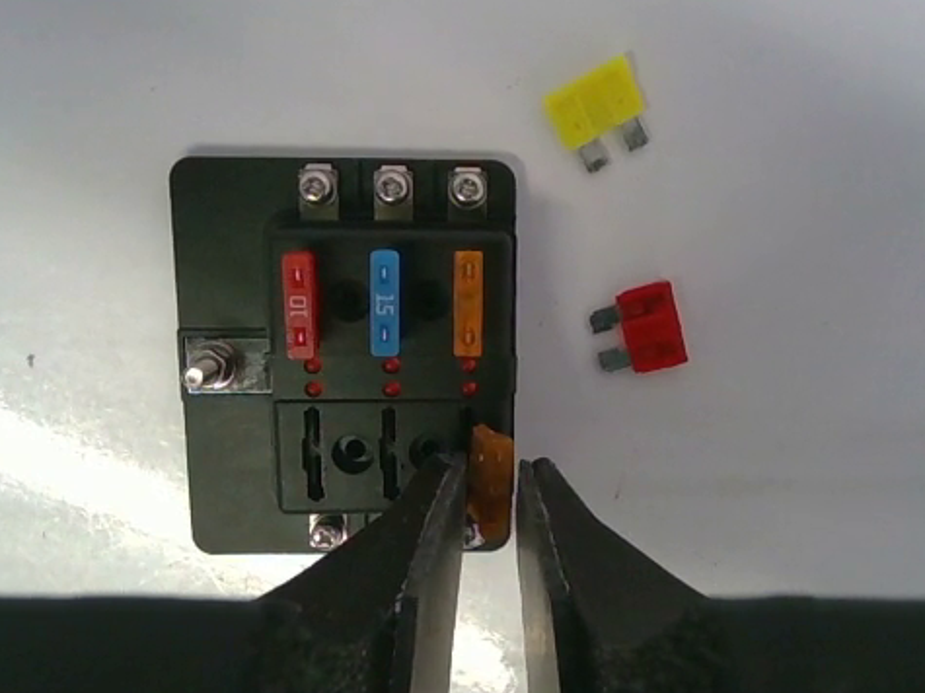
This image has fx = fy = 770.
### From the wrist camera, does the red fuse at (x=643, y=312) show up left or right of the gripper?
right

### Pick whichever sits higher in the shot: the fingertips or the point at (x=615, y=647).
the fingertips

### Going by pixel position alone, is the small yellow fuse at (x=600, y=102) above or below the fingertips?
above

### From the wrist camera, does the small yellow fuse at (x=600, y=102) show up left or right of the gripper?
right

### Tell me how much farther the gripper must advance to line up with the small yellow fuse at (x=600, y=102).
6.7 cm

